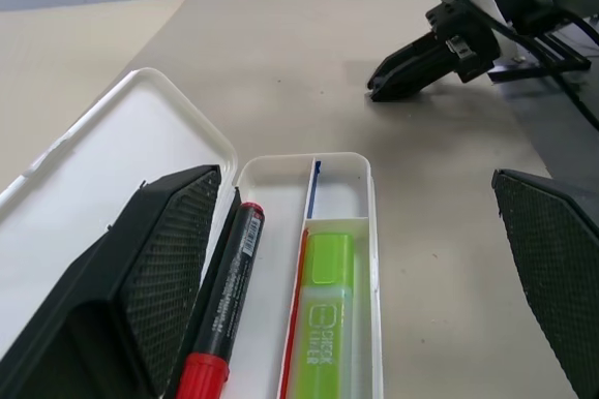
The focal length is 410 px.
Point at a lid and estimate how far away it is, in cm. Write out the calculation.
Pixel: (329, 251)
Edges: (306, 259), (353, 260)
Apparent size = sqrt((353 - 306)^2 + (260 - 259)^2) = 47 px
Physical size: about 2.6 cm
Distance from the camera = focal length * physical size / apparent size = 410 * 2.6 / 47 = 22.7 cm
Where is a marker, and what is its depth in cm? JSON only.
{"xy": [205, 373], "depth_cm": 17.4}
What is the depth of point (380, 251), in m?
0.235
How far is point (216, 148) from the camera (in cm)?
28.0
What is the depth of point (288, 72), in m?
0.429
